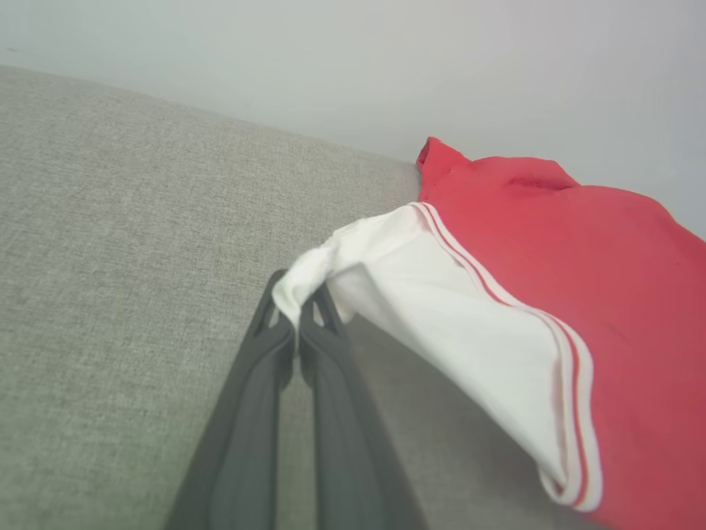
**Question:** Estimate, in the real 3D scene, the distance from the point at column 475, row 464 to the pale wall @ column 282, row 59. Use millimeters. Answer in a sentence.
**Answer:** The estimated distance from the pale wall @ column 282, row 59 to the point at column 475, row 464 is 410 mm.

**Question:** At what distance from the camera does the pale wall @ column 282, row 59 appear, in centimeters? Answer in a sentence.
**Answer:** The pale wall @ column 282, row 59 has a depth from the camera of 39 cm.

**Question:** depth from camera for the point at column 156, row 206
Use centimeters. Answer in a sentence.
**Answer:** The camera is separated from the point at column 156, row 206 by 17 cm.

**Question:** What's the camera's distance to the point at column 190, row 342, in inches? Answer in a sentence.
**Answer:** Measured from the camera, the point at column 190, row 342 is 5 in away.

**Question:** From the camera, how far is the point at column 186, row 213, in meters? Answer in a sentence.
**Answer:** The range from the camera to the point at column 186, row 213 is 0.18 m.

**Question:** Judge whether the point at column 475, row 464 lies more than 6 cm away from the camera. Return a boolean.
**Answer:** true

